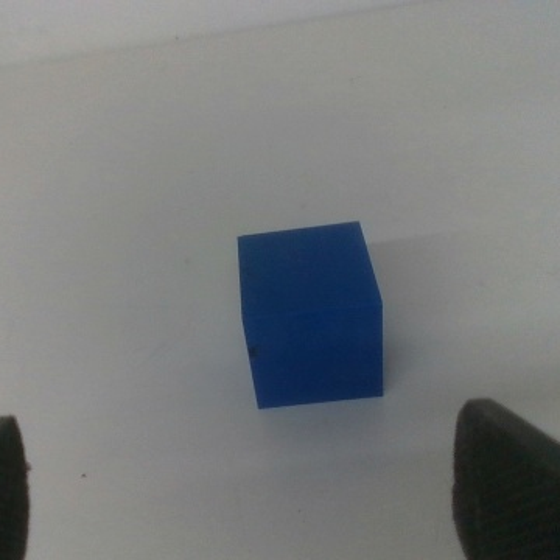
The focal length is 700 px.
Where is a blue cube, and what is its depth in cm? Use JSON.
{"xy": [311, 304], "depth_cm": 23.4}
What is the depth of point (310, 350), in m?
0.244
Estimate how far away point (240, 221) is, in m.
0.367
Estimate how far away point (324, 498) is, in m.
0.237
